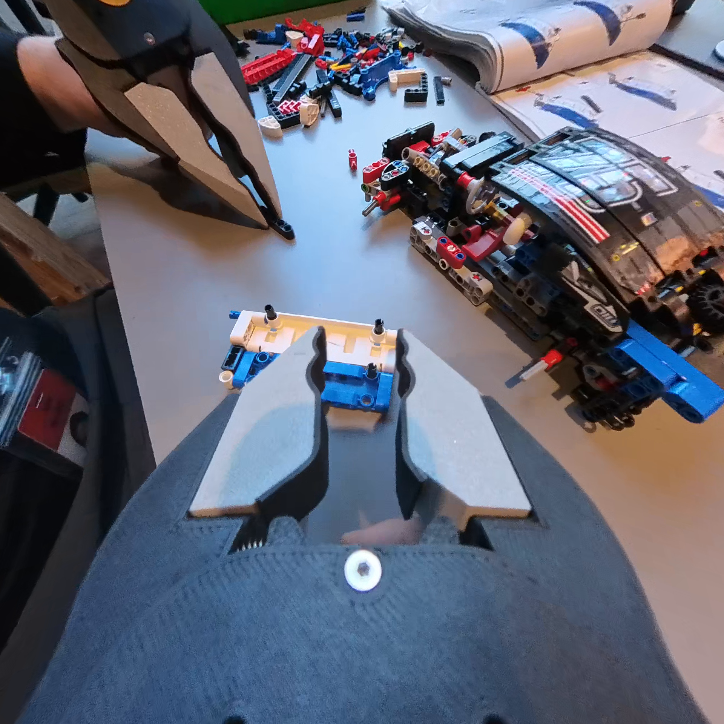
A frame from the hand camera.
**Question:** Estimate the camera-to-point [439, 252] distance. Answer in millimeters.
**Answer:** approx. 199 mm

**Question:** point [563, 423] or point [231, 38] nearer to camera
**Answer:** point [563, 423]

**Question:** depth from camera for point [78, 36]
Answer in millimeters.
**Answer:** approx. 164 mm

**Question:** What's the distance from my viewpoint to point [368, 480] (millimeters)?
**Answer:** approx. 154 mm

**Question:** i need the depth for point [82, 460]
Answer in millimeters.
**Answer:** approx. 216 mm

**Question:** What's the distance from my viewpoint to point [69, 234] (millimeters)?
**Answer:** approx. 1274 mm

